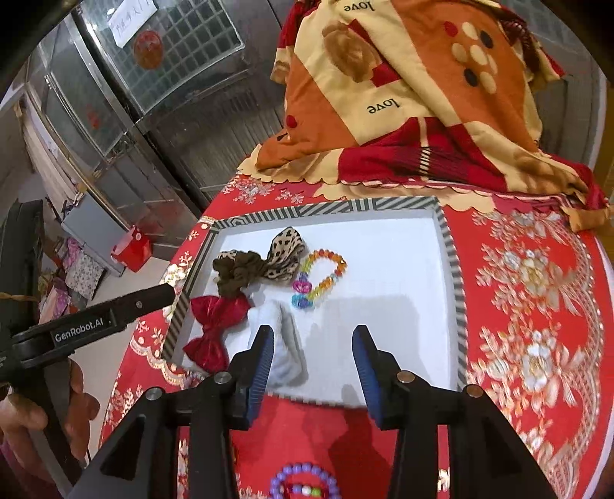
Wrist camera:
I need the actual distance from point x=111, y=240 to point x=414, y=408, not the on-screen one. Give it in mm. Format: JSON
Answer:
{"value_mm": 2992}
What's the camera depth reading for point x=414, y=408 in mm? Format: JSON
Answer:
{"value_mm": 62}
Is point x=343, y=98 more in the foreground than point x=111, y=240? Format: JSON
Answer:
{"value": true}
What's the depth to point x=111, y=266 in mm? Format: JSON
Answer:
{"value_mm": 2029}
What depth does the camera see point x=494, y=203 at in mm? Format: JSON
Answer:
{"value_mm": 251}
